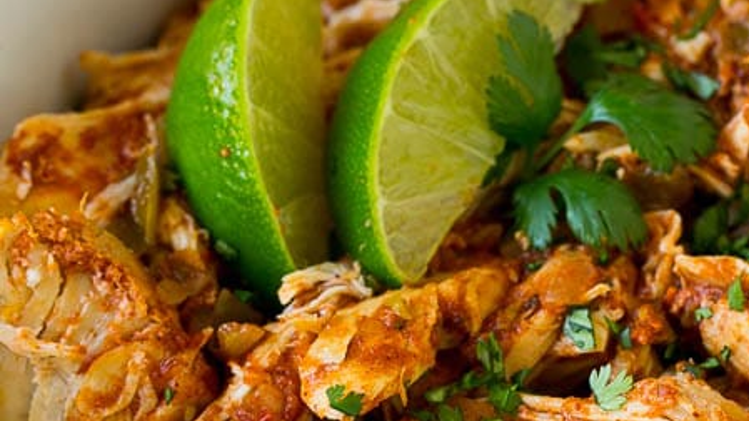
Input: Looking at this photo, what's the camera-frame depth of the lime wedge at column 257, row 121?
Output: 0.445 m or so.
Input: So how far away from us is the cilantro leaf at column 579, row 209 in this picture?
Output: Estimated at 0.444 m.
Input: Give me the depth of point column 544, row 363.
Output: Somewhere near 0.432 m.
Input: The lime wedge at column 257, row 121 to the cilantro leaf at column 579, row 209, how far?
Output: Close to 0.052 m.
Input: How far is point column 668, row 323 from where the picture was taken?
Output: Looks like 0.437 m.
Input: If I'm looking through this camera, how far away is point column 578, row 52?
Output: Depth: 0.476 m.
